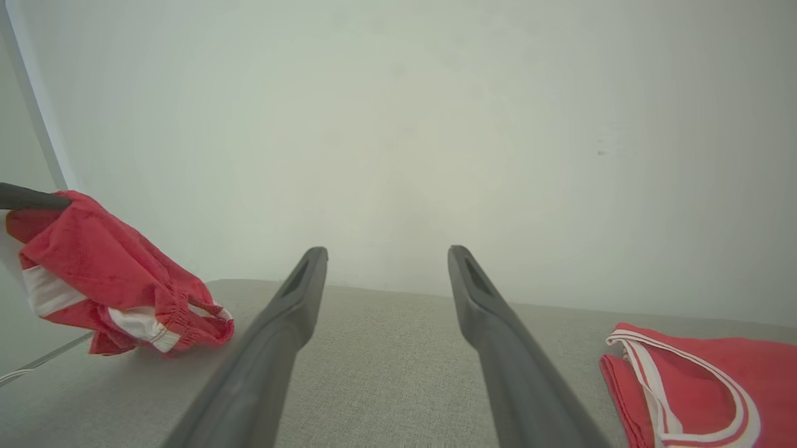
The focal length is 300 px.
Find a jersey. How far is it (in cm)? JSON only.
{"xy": [703, 386], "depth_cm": 21.5}
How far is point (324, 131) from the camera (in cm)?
58.5
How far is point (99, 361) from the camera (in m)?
0.398
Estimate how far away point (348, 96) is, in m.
0.548
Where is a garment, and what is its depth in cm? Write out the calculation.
Pixel: (105, 280)
Edges: (80, 327), (145, 238)
Span in the image = sqrt((145 - 80)^2 + (327 - 238)^2) = 110 px
True span: about 10.3 cm
Distance from the camera = focal length * true span / span in the image = 300 * 10.3 / 110 = 28.1 cm
